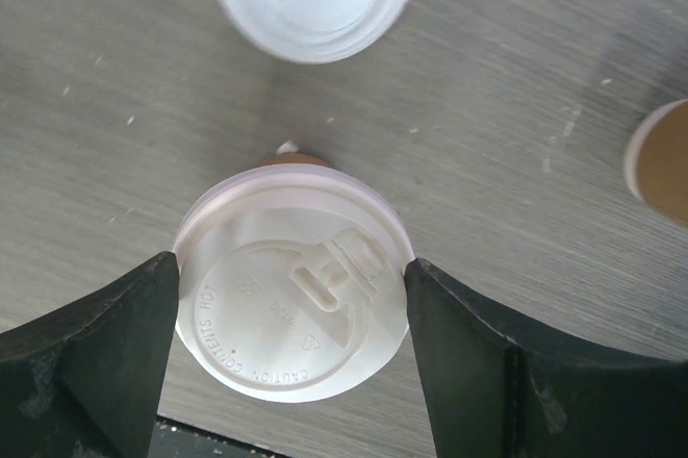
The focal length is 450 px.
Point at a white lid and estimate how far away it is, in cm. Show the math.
Position in the image: (311, 7)
Edge pixels: (227, 10), (401, 10)
Span in pixels = 401 - 227 = 174 px
Actual span: about 8.0 cm
Distance from the camera = focal length * actual span / span in pixels = 450 * 8.0 / 174 = 20.7 cm
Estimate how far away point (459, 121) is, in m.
0.239
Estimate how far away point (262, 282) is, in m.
0.144
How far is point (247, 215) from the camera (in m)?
0.139
